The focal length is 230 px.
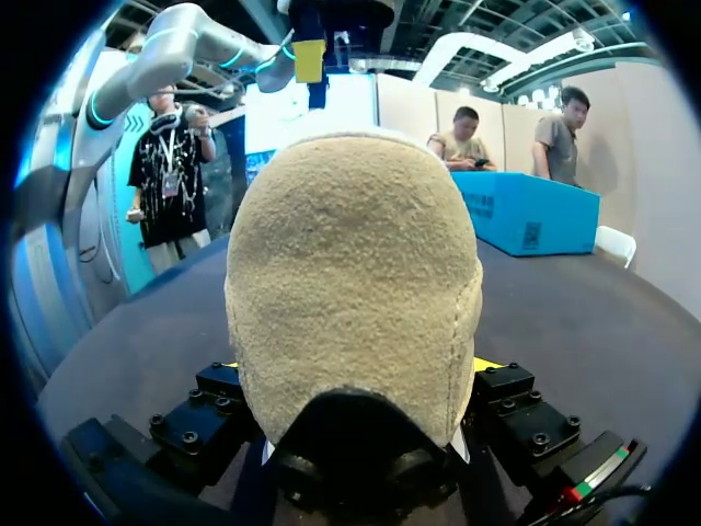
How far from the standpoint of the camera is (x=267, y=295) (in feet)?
0.177

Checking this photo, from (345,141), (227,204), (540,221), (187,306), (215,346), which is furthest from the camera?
(227,204)

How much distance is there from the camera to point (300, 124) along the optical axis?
4.920 feet

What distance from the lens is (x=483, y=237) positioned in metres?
0.424

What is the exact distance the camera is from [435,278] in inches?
2.20

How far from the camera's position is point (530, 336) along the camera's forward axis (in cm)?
15.2

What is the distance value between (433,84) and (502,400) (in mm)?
3644

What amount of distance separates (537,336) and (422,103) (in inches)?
89.61

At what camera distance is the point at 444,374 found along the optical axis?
0.178 ft

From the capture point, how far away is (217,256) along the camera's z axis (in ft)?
1.261

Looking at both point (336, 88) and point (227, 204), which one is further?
point (227, 204)

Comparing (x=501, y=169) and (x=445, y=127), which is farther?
(x=501, y=169)

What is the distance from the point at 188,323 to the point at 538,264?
0.481m

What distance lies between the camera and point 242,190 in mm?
1958

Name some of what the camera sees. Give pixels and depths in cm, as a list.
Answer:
- shoe (353,286): 5.3 cm

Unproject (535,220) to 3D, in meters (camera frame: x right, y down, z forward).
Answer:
(0.288, -0.083, 0.310)

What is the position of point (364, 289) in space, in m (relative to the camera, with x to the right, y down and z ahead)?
(0.000, 0.005, 0.053)

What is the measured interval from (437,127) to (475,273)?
235.9cm
